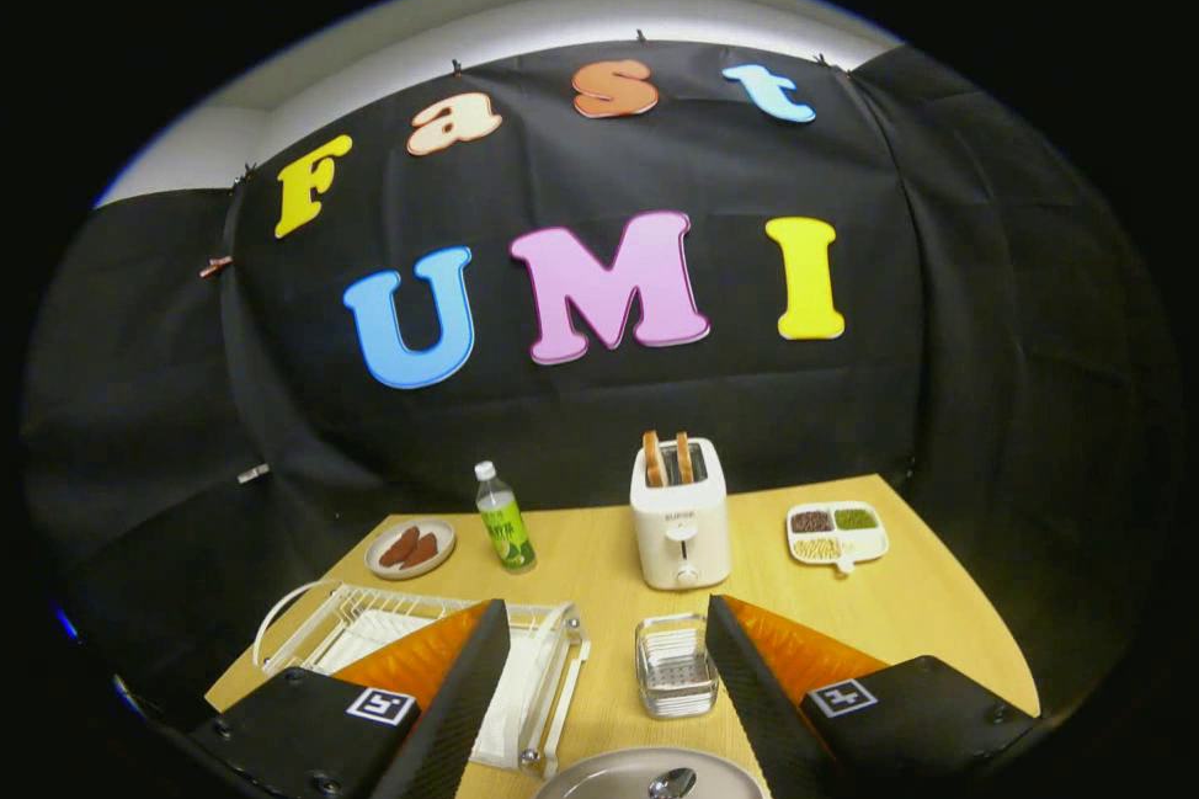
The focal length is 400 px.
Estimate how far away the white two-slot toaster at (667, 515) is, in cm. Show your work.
Real size ≈ 11.2 cm
Opposite edges: (634, 518), (726, 511)
Size in the image = √((726 - 634)² + (518 - 511)²) = 92 px
Depth = focal length × real size / size in the image = 400 × 11.2 / 92 = 48.7 cm
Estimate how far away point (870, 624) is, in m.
0.369
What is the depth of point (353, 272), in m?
0.686
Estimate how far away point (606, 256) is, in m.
0.674
